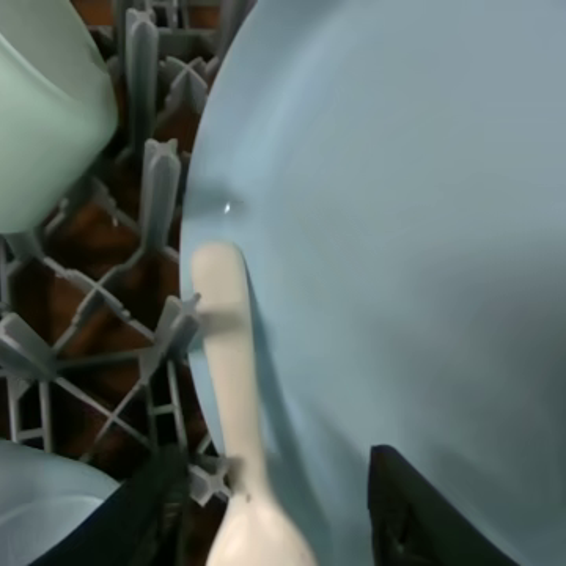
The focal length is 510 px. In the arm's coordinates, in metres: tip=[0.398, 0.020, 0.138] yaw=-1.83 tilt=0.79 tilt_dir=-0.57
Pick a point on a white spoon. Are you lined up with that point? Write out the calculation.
White spoon: pixel (228, 392)
Spot straight below the gripper: (213, 460)
Offset right in the image ~ 0.005 m
Offset up in the image ~ 0.021 m
Image right, in the arm's axes = (cos(yaw), sin(yaw)) = (cos(-1.83), sin(-1.83)) = (-0.256, -0.967)
Image up, in the arm's axes = (-sin(yaw), cos(yaw)) = (0.967, -0.256)
Move = offset right * image right + offset up * image up = 0.005 * (-0.256, -0.967) + 0.021 * (0.967, -0.256) = (0.019, -0.010) m
Target = tip + move = (0.398, 0.020) + (0.019, -0.010) = (0.417, 0.010) m
Length of the move = sqrt(0.019**2 + (-0.010)**2) = 0.021 m
Lined up (within 0.02 m)? 0.021 >= 0.02, so no
